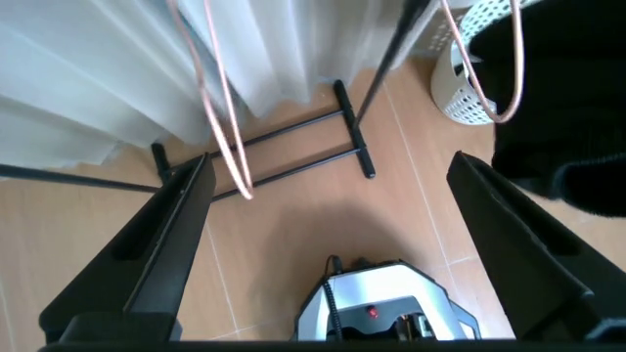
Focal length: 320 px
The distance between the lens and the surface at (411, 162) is 126 cm.
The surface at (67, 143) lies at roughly 105 cm from the camera.
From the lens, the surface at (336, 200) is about 124 cm away.
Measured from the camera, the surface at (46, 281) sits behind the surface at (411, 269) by 26 cm.
